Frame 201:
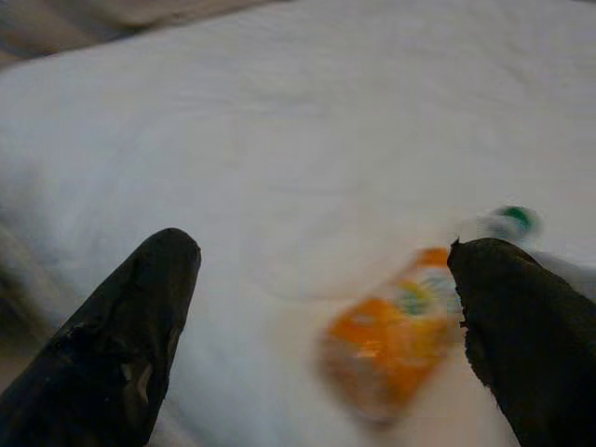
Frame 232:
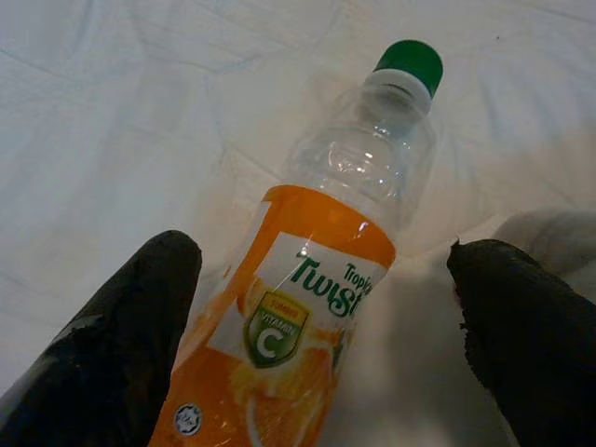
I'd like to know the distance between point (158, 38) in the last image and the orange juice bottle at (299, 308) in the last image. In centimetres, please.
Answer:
16.3
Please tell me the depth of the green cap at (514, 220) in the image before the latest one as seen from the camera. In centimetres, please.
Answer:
33.3
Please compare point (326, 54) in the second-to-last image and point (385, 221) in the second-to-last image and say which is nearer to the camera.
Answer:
point (385, 221) in the second-to-last image
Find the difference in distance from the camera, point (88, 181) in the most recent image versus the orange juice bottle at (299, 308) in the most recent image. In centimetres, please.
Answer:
4.9
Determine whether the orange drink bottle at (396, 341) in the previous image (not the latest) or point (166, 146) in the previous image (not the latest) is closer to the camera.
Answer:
orange drink bottle at (396, 341) in the previous image (not the latest)
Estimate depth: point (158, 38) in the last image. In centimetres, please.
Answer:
19.6
